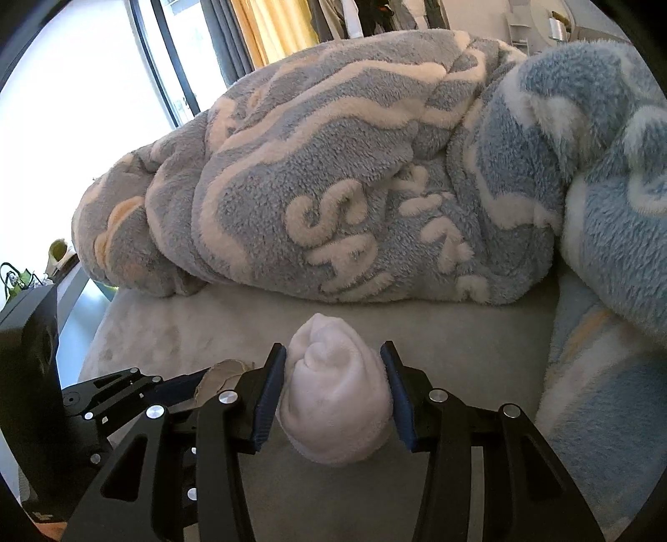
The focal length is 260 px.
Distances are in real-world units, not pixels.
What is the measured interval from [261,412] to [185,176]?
196mm

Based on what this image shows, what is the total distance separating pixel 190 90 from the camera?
1445 mm

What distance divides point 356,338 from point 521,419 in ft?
0.239

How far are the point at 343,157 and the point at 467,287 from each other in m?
0.116

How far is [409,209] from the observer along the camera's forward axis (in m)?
0.156

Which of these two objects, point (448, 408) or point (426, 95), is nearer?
point (448, 408)

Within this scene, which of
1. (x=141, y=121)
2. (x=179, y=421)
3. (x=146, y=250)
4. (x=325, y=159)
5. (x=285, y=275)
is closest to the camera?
(x=179, y=421)

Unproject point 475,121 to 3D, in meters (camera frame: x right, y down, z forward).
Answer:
(0.112, -0.126, 0.149)

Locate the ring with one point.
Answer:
(221, 373)

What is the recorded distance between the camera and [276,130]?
15.5cm

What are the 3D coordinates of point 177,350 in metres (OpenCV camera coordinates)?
(-0.137, 0.061, 0.191)

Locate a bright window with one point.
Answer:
[75,125]

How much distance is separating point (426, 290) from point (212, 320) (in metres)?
0.175

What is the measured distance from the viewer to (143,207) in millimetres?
190

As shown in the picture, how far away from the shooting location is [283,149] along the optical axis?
0.146m

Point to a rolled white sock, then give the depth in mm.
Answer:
(336, 400), 82 mm

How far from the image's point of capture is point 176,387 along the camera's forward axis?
0.140m

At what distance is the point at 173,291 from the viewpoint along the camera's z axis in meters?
0.235

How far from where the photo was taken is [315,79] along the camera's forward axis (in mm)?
153

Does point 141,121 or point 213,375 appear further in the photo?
point 141,121
